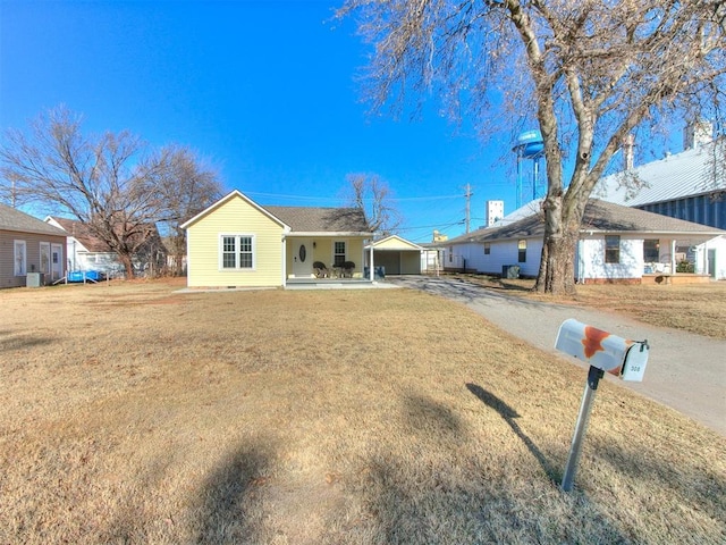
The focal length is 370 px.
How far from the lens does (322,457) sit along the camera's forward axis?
8.46ft

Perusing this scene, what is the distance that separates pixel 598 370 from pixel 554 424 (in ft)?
4.16

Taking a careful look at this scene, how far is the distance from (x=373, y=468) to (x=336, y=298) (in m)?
10.4

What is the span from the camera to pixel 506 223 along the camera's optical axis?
30.9m

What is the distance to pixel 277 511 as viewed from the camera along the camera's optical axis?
204cm

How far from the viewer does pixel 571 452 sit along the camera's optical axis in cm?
220

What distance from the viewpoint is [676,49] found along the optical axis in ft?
18.4

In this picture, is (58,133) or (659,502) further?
(58,133)

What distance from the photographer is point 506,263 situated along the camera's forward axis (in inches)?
959

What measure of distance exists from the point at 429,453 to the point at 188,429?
6.27ft

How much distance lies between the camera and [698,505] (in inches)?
83.2

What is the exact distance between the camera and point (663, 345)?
607 centimetres

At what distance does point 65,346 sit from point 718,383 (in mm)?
8864

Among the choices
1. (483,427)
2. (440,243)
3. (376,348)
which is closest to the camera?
(483,427)

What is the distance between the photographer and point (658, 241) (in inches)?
783

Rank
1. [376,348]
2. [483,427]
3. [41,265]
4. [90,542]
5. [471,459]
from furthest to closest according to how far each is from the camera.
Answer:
[41,265] → [376,348] → [483,427] → [471,459] → [90,542]

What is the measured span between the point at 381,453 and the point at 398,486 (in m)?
0.37

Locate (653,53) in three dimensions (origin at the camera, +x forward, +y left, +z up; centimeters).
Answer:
(589, -465, 349)

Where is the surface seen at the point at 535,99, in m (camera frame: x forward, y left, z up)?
(8.48, -3.98, 3.98)

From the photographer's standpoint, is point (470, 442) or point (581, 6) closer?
point (470, 442)

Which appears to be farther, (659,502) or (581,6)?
(581,6)

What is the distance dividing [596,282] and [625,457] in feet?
62.9

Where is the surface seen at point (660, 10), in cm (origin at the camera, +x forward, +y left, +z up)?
(602, -486, 427)
